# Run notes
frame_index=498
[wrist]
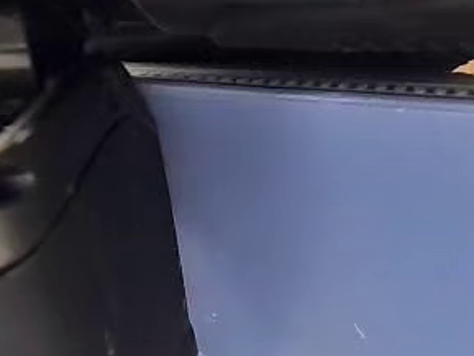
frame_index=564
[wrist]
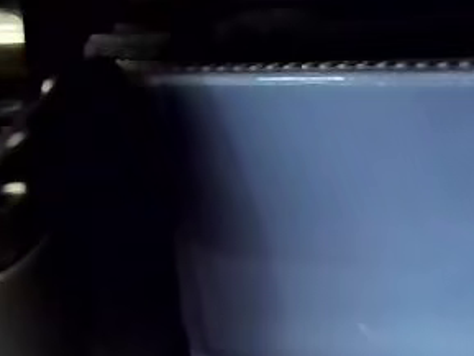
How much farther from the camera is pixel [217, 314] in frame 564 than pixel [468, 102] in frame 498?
28 millimetres.

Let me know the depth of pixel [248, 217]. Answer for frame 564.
Approx. 78 millimetres.

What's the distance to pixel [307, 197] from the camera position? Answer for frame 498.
Approx. 71 millimetres.

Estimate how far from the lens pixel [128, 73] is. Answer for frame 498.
Approx. 70 millimetres.

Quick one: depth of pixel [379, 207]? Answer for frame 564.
Approx. 72 millimetres.

